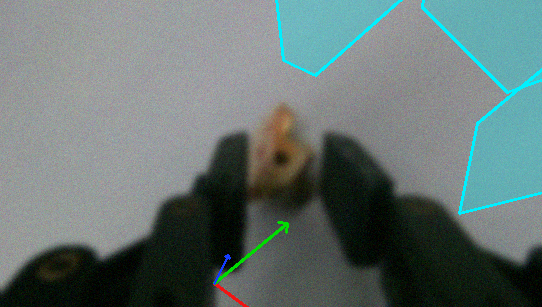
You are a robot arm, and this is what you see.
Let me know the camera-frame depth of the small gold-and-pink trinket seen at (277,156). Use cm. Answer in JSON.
{"result_cm": 11.0}
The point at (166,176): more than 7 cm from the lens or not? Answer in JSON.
{"result": true}
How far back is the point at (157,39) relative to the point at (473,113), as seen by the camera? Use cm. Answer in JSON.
{"result_cm": 5.4}
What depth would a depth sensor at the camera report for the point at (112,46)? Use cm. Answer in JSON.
{"result_cm": 16.8}
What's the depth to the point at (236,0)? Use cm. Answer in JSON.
{"result_cm": 15.2}
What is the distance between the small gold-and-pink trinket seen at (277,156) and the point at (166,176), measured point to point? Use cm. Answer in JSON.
{"result_cm": 5.4}
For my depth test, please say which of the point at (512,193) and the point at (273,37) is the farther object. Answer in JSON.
{"result": "point at (273,37)"}
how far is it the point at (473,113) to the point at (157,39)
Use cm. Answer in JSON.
{"result_cm": 14.6}
